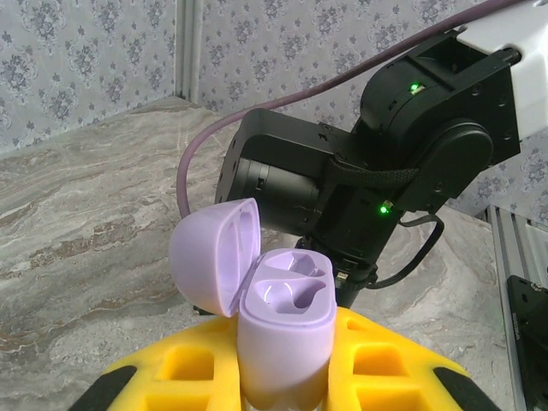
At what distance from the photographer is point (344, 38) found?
62.3 centimetres

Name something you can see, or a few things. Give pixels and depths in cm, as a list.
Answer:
- lilac charging case (285,347): 5.7 cm

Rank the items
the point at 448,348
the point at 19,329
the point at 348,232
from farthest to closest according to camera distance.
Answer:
the point at 448,348 → the point at 19,329 → the point at 348,232

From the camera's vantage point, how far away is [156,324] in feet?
1.076

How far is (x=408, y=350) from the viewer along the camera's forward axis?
0.207 ft

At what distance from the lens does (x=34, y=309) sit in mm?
314

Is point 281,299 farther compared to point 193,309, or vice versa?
point 193,309

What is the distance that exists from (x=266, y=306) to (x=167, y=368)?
0.022 meters

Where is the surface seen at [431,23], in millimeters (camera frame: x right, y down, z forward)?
(264, -301, 550)

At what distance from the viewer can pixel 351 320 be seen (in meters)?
0.074

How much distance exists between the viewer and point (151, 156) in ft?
1.799

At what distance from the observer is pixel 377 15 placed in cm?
58.1

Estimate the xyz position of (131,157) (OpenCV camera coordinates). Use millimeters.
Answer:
(-224, -76, 532)

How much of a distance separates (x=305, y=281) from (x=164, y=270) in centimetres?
34.0

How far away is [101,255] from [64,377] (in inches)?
5.27

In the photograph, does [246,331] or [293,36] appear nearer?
[246,331]

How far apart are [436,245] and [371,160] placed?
393mm

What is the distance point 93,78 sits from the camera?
591 millimetres
